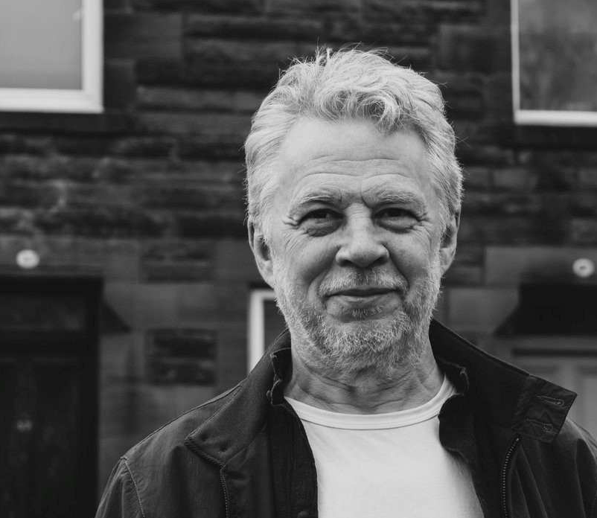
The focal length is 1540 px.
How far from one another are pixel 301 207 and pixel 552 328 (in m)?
7.88

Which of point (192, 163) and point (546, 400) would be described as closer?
point (546, 400)

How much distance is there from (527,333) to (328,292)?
7814 millimetres

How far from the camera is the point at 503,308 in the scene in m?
10.2

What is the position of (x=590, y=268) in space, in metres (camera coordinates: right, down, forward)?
(1.96, 0.06, 10.28)

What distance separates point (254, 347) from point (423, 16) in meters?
2.48

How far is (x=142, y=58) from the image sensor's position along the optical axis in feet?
32.8

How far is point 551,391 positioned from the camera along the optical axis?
2.92 m

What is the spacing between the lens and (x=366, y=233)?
9.62ft

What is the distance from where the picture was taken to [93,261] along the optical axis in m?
9.81

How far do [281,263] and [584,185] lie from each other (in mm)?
7567

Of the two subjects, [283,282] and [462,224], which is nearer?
[283,282]

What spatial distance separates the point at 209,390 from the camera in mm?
9811

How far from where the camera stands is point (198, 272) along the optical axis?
32.6 ft

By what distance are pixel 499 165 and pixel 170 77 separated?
2257 mm

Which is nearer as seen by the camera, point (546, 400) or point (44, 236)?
point (546, 400)

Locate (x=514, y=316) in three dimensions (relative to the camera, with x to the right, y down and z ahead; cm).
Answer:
(146, 39, 1042)

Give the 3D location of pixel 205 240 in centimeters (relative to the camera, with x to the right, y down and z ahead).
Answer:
(-60, -12, 996)

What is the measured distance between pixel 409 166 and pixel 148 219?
702 centimetres

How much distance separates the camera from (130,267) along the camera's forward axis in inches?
388

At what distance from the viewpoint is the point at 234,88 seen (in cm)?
1006
